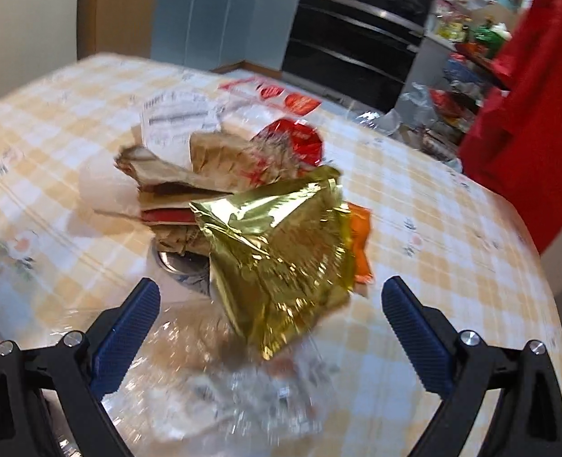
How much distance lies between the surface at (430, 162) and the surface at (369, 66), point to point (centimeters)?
Best guess: 152.7cm.
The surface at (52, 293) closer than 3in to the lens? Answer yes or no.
no
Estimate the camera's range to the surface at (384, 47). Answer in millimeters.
I'd say 1488mm.
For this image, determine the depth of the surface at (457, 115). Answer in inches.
I'd estimate 42.8in.
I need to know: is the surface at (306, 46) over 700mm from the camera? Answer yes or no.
yes
